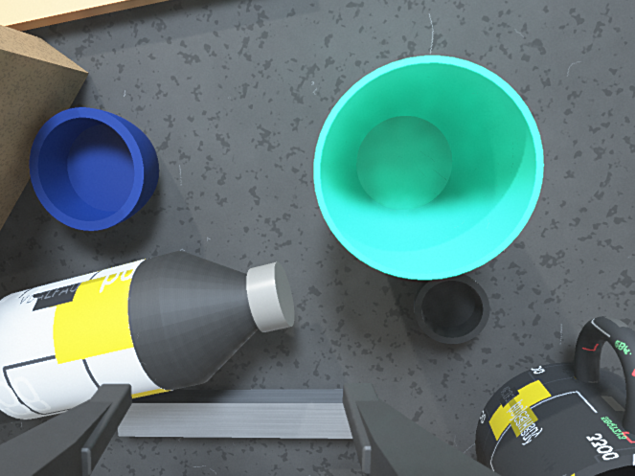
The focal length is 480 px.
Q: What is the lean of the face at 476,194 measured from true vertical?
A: 11 degrees
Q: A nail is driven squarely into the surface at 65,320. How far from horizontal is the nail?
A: 55 degrees
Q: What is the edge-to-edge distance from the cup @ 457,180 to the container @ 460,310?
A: 0.027 meters
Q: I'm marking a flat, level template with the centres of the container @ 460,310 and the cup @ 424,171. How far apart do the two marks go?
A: 0.072 meters
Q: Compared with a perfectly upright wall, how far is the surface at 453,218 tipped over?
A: 12 degrees
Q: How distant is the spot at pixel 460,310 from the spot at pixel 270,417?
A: 0.111 meters
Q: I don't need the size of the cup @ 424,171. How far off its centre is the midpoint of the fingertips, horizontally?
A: 0.086 meters
